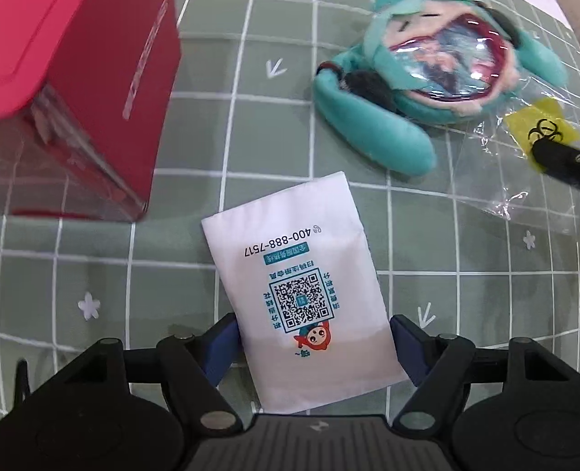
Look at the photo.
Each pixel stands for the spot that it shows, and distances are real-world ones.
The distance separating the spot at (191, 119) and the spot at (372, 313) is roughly 139 millimetres.
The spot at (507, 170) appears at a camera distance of 206 millimetres.
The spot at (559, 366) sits 64 millimetres from the camera.
